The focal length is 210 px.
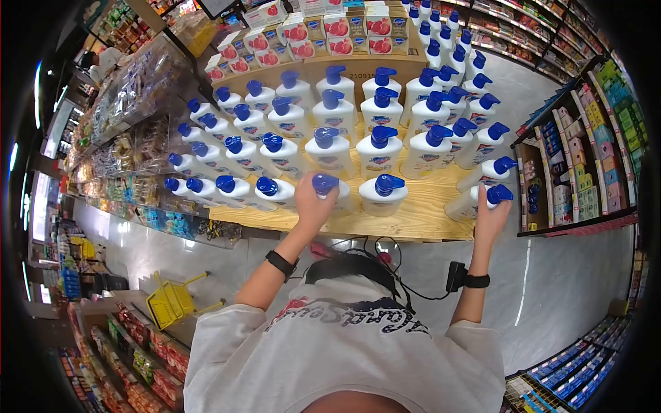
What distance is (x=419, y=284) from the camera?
1.397m

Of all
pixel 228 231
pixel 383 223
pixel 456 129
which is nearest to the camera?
pixel 456 129

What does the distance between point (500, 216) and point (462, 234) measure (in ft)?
0.769

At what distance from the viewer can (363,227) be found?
0.608 metres

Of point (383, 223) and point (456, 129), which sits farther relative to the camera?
point (383, 223)

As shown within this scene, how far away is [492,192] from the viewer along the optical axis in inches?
13.61

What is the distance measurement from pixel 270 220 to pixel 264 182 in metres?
0.266

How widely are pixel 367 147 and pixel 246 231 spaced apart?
791 millimetres

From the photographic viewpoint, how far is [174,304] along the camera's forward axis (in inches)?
39.37

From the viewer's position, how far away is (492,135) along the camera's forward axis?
399 mm

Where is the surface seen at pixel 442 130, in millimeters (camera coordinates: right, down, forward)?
(223, -150, 371)

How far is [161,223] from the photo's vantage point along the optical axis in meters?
1.034

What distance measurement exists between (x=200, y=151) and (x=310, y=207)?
364 millimetres

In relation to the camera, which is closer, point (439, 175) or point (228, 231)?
point (439, 175)

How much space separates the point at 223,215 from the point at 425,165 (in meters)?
0.682

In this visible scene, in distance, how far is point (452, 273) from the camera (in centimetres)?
40.3

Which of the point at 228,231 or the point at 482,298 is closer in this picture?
the point at 482,298

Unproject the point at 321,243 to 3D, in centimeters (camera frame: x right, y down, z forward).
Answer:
(-7.7, 26.4, 144.0)

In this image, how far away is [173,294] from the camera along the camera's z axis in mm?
1014

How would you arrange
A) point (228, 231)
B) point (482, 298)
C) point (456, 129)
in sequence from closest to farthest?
1. point (482, 298)
2. point (456, 129)
3. point (228, 231)

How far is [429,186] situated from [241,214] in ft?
2.067

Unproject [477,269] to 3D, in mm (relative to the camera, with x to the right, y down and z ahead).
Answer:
(300, 133, 347)

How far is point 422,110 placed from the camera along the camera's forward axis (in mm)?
437
